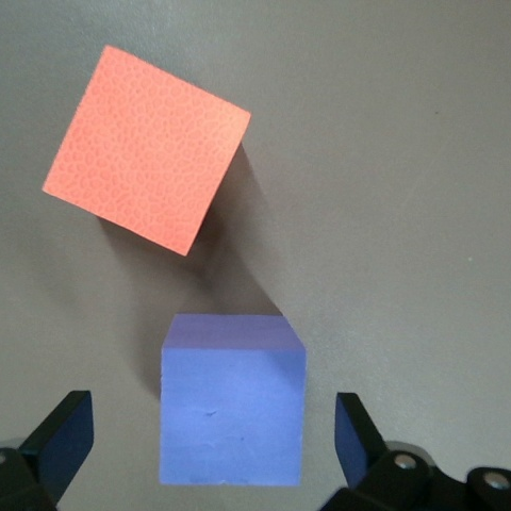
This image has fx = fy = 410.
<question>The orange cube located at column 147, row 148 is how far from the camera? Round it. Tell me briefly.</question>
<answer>I'd estimate 0.15 m.</answer>
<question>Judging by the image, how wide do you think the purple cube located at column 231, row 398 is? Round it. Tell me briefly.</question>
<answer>It's about 0.06 m across.</answer>
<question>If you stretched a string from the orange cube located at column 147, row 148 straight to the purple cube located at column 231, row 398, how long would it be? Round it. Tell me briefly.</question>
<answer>About 0.11 m, straight-line.</answer>
